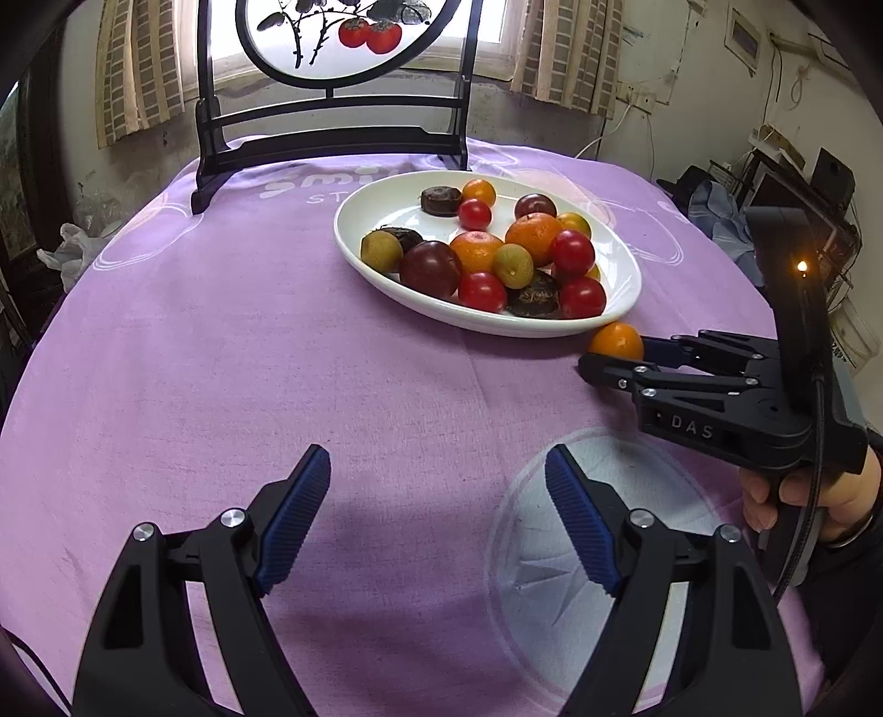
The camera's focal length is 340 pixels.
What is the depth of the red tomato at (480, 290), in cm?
20.8
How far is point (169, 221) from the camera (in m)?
0.287
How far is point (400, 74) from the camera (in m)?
0.719
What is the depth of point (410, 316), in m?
0.220
